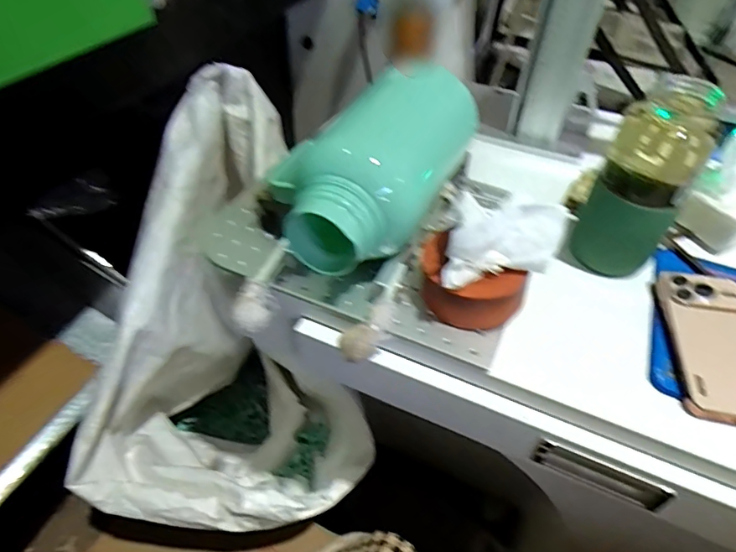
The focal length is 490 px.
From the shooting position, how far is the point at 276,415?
91.7cm

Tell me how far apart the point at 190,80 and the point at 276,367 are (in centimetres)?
53.3

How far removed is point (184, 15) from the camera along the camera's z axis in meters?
0.691

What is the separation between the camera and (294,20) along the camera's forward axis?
1.195 metres

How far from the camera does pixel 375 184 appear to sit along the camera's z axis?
44.5 cm

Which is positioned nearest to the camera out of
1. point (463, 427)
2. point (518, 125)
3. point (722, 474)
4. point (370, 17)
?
point (722, 474)

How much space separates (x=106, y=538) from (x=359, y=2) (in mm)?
1251

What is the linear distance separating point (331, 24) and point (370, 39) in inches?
4.08

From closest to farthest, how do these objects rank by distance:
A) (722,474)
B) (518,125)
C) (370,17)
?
1. (722,474)
2. (518,125)
3. (370,17)

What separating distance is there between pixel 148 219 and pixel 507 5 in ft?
6.456

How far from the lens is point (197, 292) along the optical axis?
84.9cm

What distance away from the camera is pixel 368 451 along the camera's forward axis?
713 mm

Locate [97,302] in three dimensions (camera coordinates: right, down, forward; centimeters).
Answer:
(-53.6, 5.2, 96.1)

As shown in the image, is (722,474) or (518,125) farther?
(518,125)

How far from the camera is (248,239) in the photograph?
54.2 centimetres

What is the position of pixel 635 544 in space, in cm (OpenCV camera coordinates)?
(26.3, 26.3, 47.7)

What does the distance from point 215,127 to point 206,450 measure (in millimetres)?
596

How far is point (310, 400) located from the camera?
3.109 feet

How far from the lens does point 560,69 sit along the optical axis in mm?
629

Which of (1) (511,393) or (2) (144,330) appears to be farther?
(2) (144,330)

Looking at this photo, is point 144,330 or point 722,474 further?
point 144,330

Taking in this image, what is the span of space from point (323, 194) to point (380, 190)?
6.4cm

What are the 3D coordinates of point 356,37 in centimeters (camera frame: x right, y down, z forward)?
(-2.9, -60.9, 124.0)
